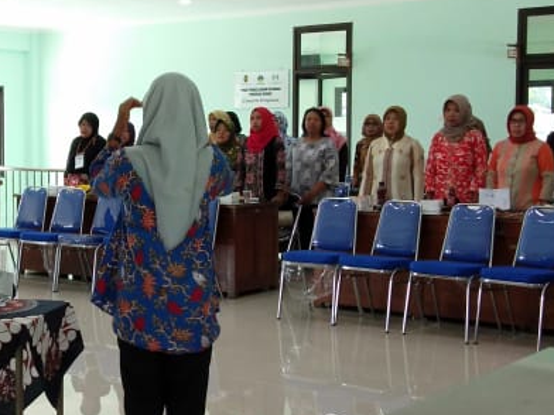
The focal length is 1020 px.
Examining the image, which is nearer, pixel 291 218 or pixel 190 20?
pixel 291 218

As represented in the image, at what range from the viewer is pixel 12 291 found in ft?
10.9

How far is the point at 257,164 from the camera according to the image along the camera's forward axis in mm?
8523

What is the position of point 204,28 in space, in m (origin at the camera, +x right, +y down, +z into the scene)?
(-0.99, -2.42, 13.86)

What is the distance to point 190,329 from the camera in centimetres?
297

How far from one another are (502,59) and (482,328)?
17.0ft

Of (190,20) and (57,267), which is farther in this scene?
(190,20)

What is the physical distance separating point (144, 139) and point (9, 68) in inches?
519

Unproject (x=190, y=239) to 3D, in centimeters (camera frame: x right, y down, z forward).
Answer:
(-26, 9, 300)

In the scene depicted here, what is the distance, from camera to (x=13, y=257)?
357 inches

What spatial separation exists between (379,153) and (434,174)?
636 mm

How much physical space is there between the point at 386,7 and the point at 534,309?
240 inches

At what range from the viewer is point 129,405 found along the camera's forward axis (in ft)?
10.0

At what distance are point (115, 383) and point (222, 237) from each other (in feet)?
9.32

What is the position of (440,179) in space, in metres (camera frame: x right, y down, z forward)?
(1.18, -0.20, 7.72)

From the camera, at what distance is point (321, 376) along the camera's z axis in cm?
558

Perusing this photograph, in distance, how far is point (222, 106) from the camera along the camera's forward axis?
13.7 metres

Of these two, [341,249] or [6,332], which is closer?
[6,332]

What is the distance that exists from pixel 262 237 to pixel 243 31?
19.0ft

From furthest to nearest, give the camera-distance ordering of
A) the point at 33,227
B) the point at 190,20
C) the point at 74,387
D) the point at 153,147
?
1. the point at 190,20
2. the point at 33,227
3. the point at 74,387
4. the point at 153,147

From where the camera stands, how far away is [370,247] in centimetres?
757

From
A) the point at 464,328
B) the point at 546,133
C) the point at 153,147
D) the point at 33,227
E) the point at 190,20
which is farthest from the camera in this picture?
the point at 190,20

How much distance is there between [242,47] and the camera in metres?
13.5
